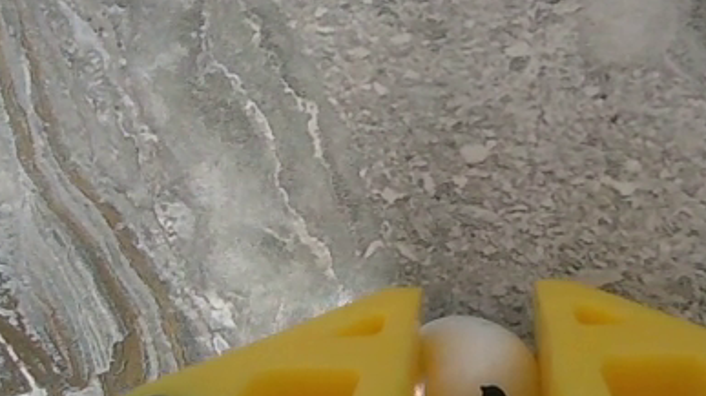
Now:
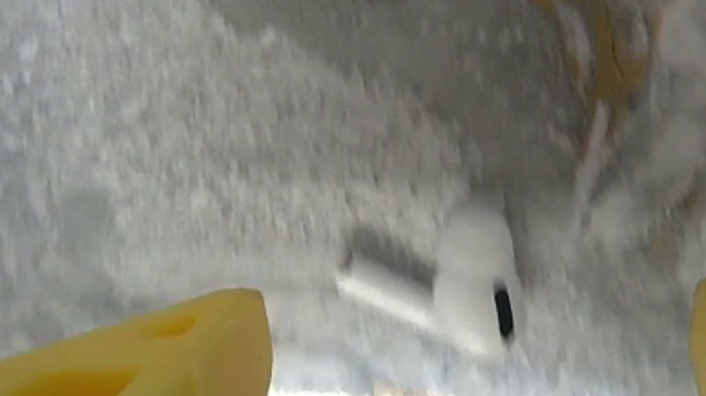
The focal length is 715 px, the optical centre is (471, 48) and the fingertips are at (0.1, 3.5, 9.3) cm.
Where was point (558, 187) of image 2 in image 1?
out of view
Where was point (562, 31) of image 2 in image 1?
out of view
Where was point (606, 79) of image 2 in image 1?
out of view
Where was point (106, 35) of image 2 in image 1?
[596, 176]
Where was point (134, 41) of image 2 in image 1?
[634, 198]
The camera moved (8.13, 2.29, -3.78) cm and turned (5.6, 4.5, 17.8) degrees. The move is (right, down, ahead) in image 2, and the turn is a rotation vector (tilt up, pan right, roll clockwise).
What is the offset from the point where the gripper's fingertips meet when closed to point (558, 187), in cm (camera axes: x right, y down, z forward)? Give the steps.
Same point in image 1: out of view, so can't triangulate
Estimated depth: about 12.1 cm
Right of the camera = (x - centre x) * depth / focal length = (558 - 471) * 12.1 / 715 = 1.5 cm
Down from the camera = (y - centre y) * depth / focal length = (187 - 48) * 12.1 / 715 = 2.4 cm
Offset = (right, down, depth) - fingertips = (1.5, 2.4, 12.1) - (0.1, 3.5, 9.3) = (1.4, -1.1, 2.8) cm
Would closing now pinch that exact spot? no
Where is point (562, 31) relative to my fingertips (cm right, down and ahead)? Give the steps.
Same point in image 1: out of view, so can't triangulate
Estimated depth: about 11.9 cm
Right of the camera = (x - centre x) * depth / focal length = (562 - 471) * 11.9 / 715 = 1.5 cm
Down from the camera = (y - centre y) * depth / focal length = (31 - 48) * 11.9 / 715 = -0.3 cm
Offset = (right, down, depth) - fingertips = (1.5, -0.3, 11.9) - (0.1, 3.5, 9.3) = (1.4, -3.8, 2.6) cm
Would closing now pinch that exact spot? no
